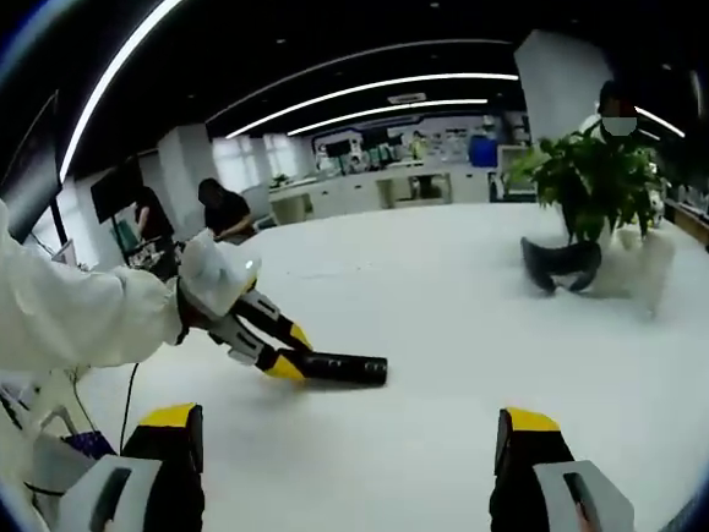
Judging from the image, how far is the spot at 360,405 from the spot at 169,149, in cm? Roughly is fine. I'd say 427 centimetres.
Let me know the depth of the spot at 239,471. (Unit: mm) Roughly 195 millimetres.
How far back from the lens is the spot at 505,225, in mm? Looks like 706 millimetres.
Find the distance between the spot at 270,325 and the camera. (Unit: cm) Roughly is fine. I'd estimate 31 centimetres.
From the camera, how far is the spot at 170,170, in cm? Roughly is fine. Close to 300 centimetres.
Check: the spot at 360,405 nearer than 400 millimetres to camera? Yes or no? yes
